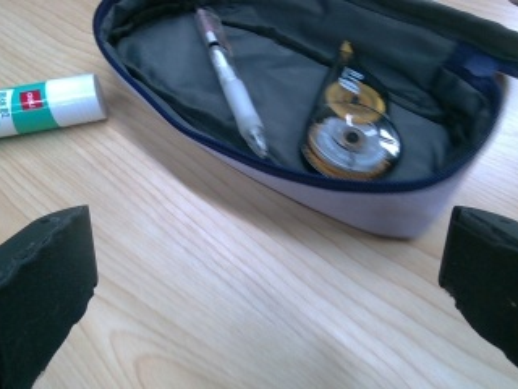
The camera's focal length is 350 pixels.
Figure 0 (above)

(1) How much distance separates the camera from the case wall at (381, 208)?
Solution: 149 mm
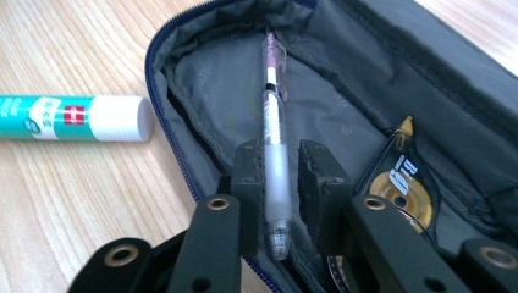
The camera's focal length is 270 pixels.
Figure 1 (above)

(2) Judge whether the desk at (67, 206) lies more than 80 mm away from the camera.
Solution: Yes
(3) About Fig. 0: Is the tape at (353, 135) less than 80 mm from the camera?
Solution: No
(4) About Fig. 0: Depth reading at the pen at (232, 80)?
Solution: 193 mm
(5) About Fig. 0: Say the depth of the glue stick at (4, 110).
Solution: 175 mm
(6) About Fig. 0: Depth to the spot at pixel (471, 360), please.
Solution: 143 mm
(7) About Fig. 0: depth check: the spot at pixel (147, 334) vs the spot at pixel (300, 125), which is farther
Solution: The spot at pixel (300, 125)
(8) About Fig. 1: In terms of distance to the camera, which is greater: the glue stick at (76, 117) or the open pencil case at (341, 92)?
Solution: The open pencil case
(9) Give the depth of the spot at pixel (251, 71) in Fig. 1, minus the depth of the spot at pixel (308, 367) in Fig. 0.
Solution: 37 mm
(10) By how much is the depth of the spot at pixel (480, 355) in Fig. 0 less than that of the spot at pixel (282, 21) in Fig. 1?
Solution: 41 mm
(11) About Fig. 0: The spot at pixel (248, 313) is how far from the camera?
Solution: 147 mm
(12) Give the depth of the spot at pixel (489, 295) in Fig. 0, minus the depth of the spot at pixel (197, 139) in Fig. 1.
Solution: -66 mm
